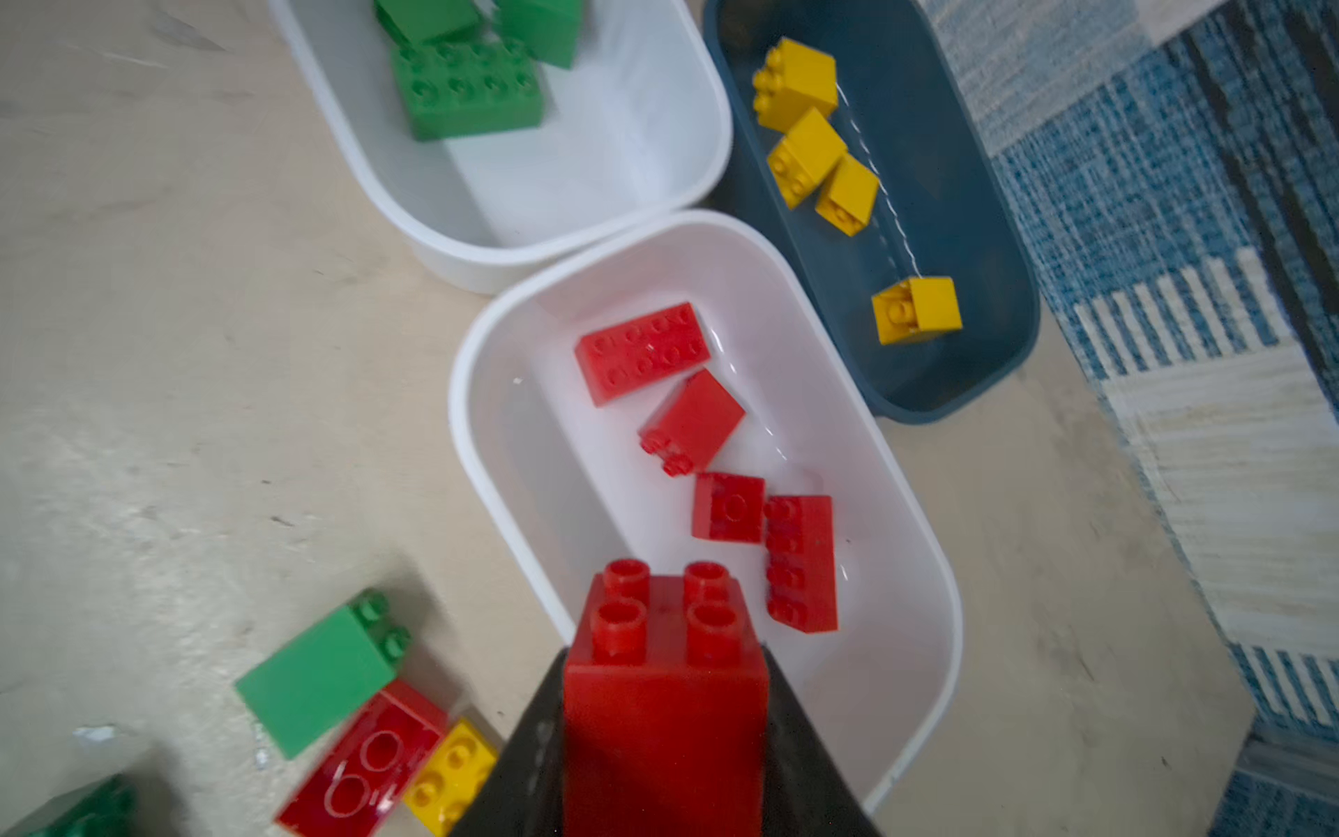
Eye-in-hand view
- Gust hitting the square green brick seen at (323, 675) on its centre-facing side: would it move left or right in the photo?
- left
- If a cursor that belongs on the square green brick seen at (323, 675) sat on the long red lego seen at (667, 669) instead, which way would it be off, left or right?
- right
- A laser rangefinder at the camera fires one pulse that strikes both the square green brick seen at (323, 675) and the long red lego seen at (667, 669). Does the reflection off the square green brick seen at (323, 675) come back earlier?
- no
